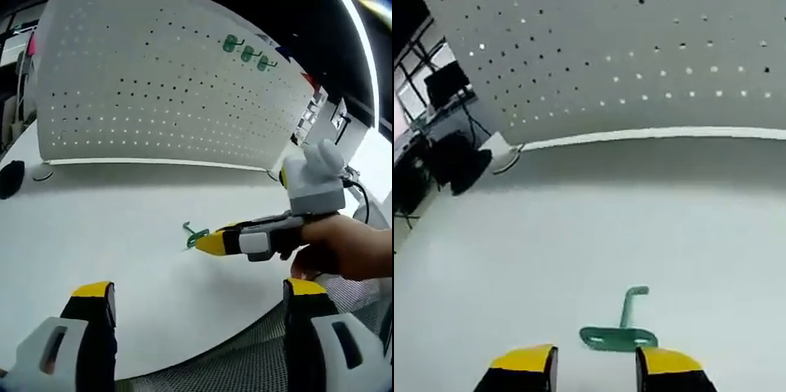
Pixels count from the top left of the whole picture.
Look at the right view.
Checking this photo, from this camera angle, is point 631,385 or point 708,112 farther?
point 708,112

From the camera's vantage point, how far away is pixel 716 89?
8.32 inches

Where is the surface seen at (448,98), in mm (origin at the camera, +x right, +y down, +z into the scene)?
(-1581, -1144, 2419)

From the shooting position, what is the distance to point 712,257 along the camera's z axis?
151 mm

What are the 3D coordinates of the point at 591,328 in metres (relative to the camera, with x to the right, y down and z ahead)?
(0.001, 0.073, 0.127)

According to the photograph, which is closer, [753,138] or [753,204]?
[753,204]

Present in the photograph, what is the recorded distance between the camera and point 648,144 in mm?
278

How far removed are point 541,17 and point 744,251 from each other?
0.289 meters

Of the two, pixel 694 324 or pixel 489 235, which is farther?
pixel 489 235

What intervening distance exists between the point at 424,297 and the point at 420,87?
5656mm

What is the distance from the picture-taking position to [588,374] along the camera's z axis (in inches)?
4.86

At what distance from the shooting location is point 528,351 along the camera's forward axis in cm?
8.9

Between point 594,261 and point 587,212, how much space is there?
0.185 feet

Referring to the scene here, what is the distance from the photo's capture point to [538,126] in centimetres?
35.0

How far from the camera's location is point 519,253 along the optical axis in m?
0.226

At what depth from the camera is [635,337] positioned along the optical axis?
11.8 centimetres

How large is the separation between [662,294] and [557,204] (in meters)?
0.146
